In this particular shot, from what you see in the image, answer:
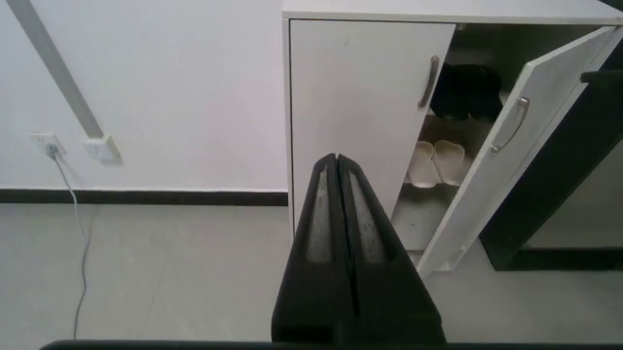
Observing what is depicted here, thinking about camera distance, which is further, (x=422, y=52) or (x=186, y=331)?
(x=186, y=331)

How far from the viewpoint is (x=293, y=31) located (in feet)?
1.499

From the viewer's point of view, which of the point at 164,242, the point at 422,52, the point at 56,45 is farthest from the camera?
the point at 164,242

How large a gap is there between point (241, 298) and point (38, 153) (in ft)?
2.650

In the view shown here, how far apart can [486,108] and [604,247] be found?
0.772 m

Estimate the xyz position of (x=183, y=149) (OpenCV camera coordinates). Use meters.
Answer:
(-0.401, -0.093, 1.007)

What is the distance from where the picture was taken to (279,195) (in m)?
1.168

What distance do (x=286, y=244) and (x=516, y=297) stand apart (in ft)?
2.514

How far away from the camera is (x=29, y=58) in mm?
791

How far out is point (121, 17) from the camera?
2.374ft

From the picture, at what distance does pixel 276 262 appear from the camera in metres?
1.054

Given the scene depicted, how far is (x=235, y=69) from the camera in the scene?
0.815 metres

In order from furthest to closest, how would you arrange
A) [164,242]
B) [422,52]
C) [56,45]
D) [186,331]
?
1. [164,242]
2. [186,331]
3. [56,45]
4. [422,52]

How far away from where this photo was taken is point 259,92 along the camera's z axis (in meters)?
0.865

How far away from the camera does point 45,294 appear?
3.178 ft

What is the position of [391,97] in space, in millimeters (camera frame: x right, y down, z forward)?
(143, -141, 553)

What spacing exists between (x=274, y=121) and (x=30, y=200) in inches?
39.38

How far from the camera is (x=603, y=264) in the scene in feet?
3.579

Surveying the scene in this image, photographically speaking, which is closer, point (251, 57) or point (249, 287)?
point (251, 57)

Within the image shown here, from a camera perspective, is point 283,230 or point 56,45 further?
point 283,230

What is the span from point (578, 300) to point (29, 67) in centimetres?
173.6

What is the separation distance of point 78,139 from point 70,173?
0.184 meters

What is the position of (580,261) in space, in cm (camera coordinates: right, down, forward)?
(91.6, 28.0, 106.2)
